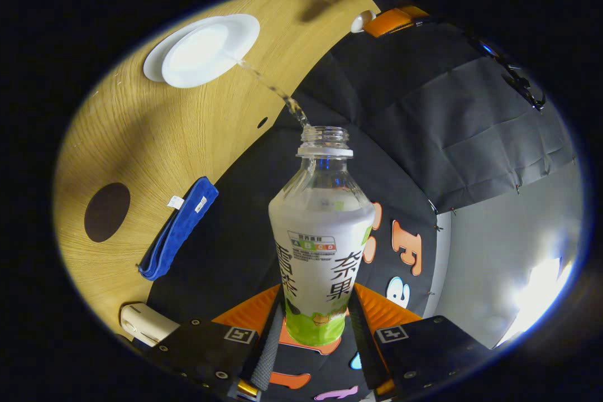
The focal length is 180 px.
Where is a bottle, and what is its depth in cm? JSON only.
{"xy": [321, 211], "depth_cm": 7.6}
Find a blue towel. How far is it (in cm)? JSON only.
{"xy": [172, 230], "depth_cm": 29.6}
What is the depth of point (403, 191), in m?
0.90
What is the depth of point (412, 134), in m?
0.77
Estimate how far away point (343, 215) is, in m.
0.08
